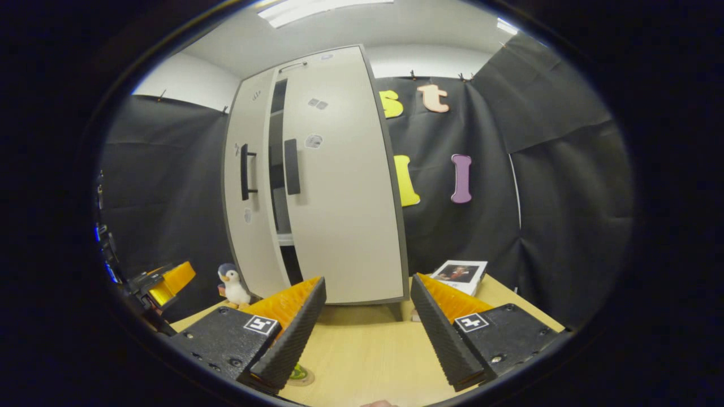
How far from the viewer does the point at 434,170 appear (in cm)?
86.2

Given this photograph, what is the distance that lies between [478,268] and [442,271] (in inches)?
5.04

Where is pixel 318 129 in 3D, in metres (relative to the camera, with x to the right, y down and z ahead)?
(-0.110, -0.220, 0.402)

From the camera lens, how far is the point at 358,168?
0.41 m

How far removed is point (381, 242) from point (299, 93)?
0.52 m

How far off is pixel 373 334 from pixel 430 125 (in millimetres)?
1095

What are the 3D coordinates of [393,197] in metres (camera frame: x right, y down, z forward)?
(0.070, -0.027, 0.414)

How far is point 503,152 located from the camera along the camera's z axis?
29.73 inches

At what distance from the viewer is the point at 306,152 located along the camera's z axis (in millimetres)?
406

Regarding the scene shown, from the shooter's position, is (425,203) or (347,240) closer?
(347,240)

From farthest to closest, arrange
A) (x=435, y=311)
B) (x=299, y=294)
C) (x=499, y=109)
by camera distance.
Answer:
(x=499, y=109), (x=299, y=294), (x=435, y=311)

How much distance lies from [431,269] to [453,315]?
97.9 centimetres

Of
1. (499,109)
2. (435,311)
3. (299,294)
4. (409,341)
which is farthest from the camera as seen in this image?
(499,109)

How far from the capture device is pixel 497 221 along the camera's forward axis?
31.91 inches

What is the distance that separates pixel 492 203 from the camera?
2.675 feet

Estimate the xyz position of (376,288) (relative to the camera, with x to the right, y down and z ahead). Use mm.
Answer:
(36, 235, 427)

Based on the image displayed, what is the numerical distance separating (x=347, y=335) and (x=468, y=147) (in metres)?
1.10

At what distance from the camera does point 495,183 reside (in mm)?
798

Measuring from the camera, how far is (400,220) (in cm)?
41.9

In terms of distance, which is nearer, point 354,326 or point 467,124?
point 354,326

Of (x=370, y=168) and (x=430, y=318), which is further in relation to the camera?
(x=370, y=168)

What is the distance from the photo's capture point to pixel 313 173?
0.41m

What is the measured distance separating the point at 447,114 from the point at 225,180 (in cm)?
113.6
